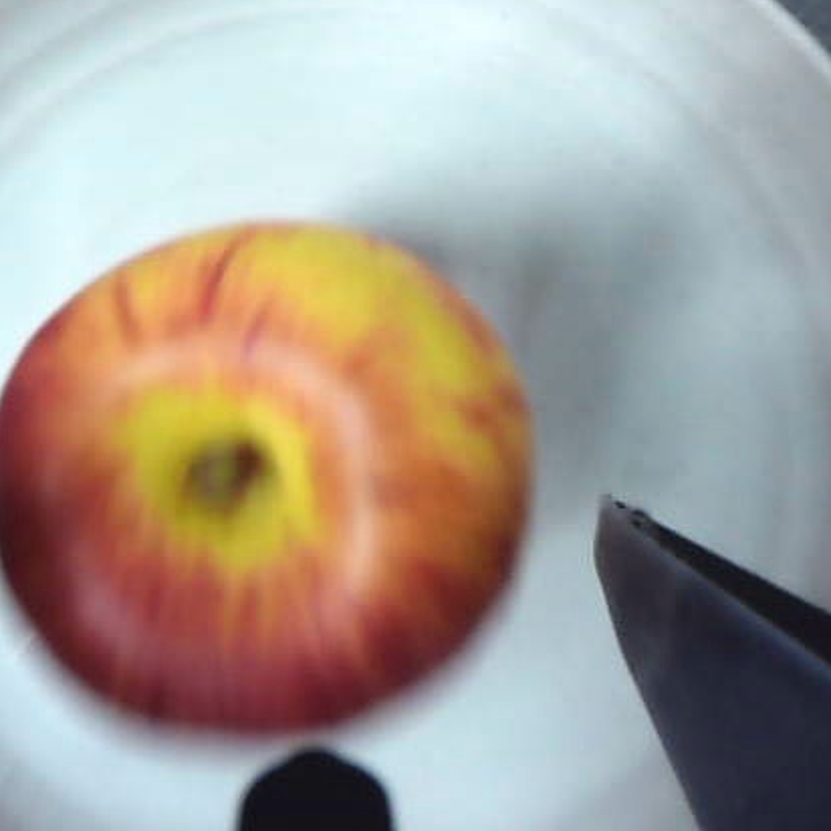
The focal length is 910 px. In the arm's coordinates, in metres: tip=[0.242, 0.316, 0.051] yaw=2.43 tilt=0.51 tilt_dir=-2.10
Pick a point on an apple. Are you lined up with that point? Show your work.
Apple: at (259, 446)
Where the gripper would land: (303, 519)
Gap right in the picture: about -0.001 m
Gap up in the picture: about 0.010 m
Picture right, in the arm's axes = (cos(yaw), sin(yaw)) = (cos(2.43), sin(2.43)) = (-0.757, 0.653)
Picture up, in the arm's axes = (-sin(yaw), cos(yaw)) = (-0.653, -0.757)
Move = gap right * picture right + gap up * picture up = -0.001 * (-0.757, 0.653) + 0.010 * (-0.653, -0.757) = (-0.006, -0.008) m
Goal = tip + move = (0.242, 0.316) + (-0.006, -0.008) = (0.236, 0.308) m
Distance to move = sqrt((-0.006)^2 + (-0.008)^2) = 0.010 m
Lined up (within 0.02 m)? 0.010 < 0.02, so yes
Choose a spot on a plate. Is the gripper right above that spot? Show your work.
Plate: at (483, 65)
Where the gripper would land: (303, 519)
Gap right in the picture: about 0.029 m
Gap up in the picture: about 0.081 m
Picture right, in the arm's axes = (cos(yaw), sin(yaw)) = (cos(2.43), sin(2.43)) = (-0.757, 0.653)
Picture up, in the arm's axes = (-sin(yaw), cos(yaw)) = (-0.653, -0.757)
Move = gap right * picture right + gap up * picture up = 0.029 * (-0.757, 0.653) + 0.081 * (-0.653, -0.757) = (-0.075, -0.042) m
Goal = tip + move = (0.242, 0.316) + (-0.075, -0.042) = (0.167, 0.274) m
Distance to move = sqrt((-0.075)^2 + (-0.042)^2) = 0.086 m
Lined up (within 0.02 m)? 0.086 >= 0.02, so no
